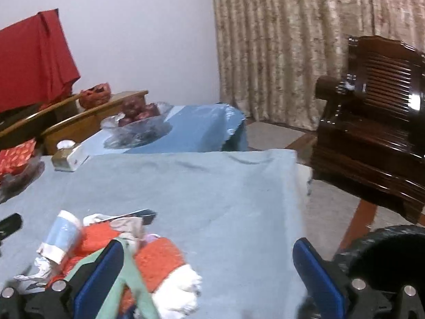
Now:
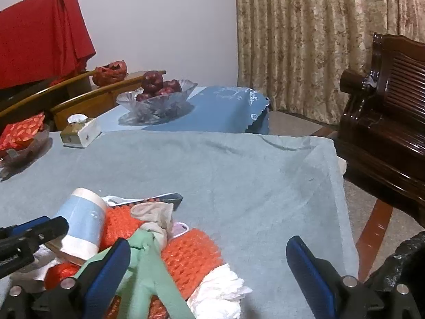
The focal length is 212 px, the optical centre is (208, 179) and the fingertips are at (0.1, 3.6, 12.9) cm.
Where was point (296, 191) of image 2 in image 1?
[253, 201]
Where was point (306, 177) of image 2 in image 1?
[263, 188]
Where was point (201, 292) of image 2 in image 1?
[164, 285]
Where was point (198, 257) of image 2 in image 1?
[163, 259]
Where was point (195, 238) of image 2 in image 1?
[162, 244]
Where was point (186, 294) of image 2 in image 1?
[151, 285]
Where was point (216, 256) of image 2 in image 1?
[179, 258]
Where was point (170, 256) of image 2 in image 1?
[140, 258]
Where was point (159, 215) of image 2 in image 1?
[132, 226]
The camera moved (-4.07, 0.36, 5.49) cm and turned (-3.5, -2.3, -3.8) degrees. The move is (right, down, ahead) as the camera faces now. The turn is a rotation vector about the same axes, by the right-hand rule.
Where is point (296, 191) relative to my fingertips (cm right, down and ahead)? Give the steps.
Match in image 1: (253, 201)
Lens distortion: too large to triangulate
Depth ≈ 29.0 cm
Right of the camera ≈ 12.9 cm
Down from the camera ≈ 1.6 cm
From the fingertips = (right, down, depth) - fingertips = (12.9, 1.6, 29.0) - (0.1, 3.6, 12.9) = (12.8, -2.0, 16.1) cm
Between the fingers? no
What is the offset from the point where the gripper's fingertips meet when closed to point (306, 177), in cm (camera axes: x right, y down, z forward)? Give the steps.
Match in image 1: (263, 188)
Lens distortion: too large to triangulate
Depth ≈ 29.8 cm
Right of the camera ≈ 15.0 cm
Down from the camera ≈ -0.4 cm
From the fingertips = (right, down, depth) - fingertips = (15.0, -0.4, 29.8) - (0.1, 3.6, 12.9) = (14.9, -4.0, 16.9) cm
Between the fingers? no
